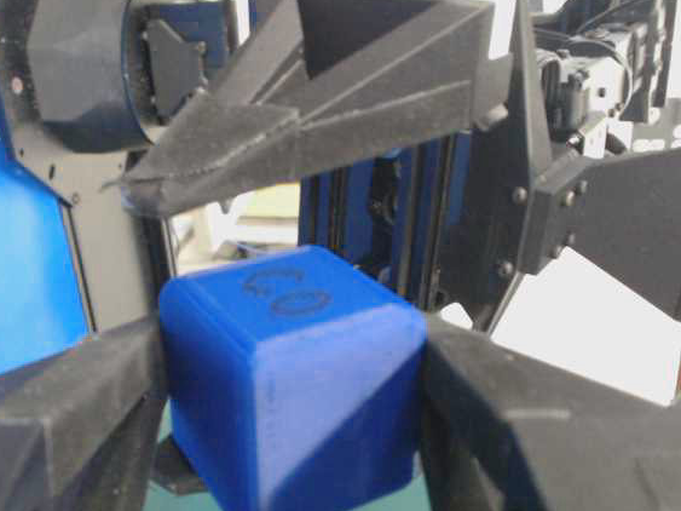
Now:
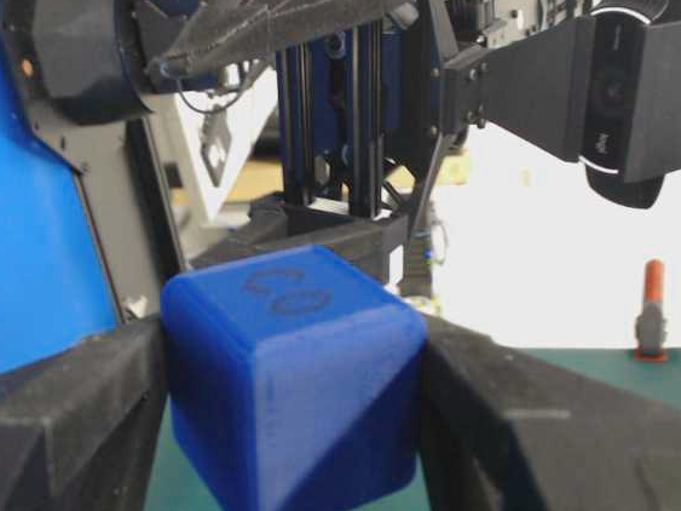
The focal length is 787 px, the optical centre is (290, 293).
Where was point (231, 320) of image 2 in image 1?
moved
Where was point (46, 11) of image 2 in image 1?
[45, 23]
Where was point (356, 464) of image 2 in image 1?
moved
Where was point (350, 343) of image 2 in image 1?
moved
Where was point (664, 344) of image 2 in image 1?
out of view
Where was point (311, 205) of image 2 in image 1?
hidden
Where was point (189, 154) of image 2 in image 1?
hidden
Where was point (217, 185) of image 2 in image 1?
[227, 212]
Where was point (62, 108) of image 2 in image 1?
[54, 133]
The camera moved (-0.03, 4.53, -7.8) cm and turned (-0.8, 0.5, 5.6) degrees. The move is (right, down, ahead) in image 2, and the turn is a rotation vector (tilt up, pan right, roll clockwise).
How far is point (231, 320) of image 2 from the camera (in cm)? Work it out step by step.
Same point in image 1: it moved, so can't triangulate
Estimated depth ≈ 13.6 cm
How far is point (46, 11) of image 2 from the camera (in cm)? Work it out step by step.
Same point in image 1: (45, 23)
Lens distortion: small
With the camera's turn undone = (45, 23) rotated by (0.8, -0.5, -5.6) degrees = (10, 36)
Disparity in x = 10 − 46 = -36 px
Pixels from centre = 10 − 290 = -280 px
Depth = (focal length × move right − pixels from centre × move ahead) ÷ disparity = (787 × (-0.03) − (-280) × (-7.8)) ÷ (-36) = (-23.61 − 2184) ÷ (-36) = -2207.61 ÷ (-36) = 61.3 cm
